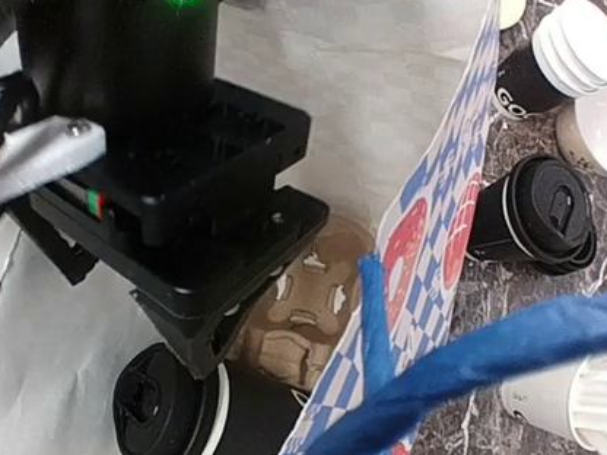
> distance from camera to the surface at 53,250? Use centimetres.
19.6
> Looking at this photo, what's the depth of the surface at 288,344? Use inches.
13.9
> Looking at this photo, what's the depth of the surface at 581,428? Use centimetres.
33.5
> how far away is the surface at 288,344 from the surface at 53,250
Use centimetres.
19.9
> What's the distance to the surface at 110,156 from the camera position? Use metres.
0.122
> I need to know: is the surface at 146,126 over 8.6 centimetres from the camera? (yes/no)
Yes
